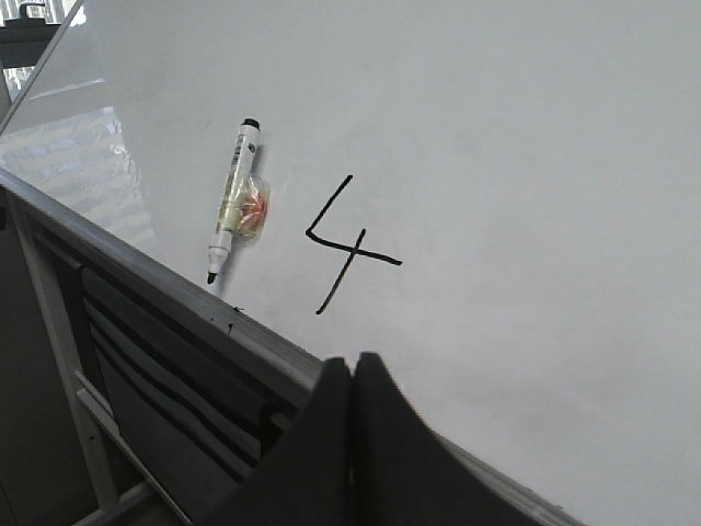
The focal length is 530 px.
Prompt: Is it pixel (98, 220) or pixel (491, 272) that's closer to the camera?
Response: pixel (491, 272)

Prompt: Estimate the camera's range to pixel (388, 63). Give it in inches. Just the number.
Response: 15.3

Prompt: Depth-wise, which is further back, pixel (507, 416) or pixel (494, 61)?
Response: pixel (494, 61)

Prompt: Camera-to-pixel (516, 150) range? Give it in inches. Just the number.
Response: 12.0

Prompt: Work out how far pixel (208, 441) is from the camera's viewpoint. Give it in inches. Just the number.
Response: 20.2

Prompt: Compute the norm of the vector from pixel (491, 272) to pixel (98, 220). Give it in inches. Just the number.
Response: 16.0

